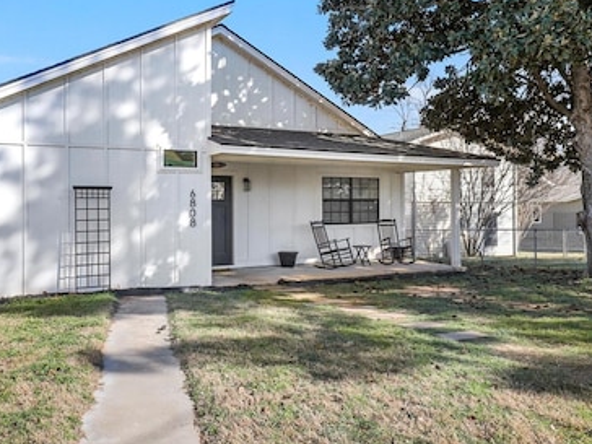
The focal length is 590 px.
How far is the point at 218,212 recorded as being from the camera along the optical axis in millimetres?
12972

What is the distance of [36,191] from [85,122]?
1.35 metres

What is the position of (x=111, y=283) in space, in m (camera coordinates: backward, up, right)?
(-9.80, -1.03, -3.10)

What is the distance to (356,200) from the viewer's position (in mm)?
14957

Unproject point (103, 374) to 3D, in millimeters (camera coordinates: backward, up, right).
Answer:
(-5179, -1344, -1701)

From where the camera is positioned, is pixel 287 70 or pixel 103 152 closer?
pixel 103 152

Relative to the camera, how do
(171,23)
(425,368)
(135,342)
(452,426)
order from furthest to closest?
(171,23) → (135,342) → (425,368) → (452,426)

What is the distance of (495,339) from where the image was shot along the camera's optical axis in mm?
6816

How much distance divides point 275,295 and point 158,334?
3.40 meters

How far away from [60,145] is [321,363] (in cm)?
601

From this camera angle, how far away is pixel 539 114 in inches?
553

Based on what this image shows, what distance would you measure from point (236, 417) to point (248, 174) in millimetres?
9448

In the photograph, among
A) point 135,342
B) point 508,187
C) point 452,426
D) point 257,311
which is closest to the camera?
point 452,426

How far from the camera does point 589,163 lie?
1175 cm

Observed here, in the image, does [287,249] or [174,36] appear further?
[287,249]

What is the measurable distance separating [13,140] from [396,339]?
6.40 meters

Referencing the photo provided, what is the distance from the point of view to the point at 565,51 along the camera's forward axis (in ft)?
29.6

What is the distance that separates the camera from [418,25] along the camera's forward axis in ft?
38.2

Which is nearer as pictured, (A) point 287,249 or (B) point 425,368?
(B) point 425,368

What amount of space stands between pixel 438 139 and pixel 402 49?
35.2ft

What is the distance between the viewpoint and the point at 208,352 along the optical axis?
584 centimetres

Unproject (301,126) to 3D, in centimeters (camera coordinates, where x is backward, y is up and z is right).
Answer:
(-1463, 238, 12)

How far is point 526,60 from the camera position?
32.1ft
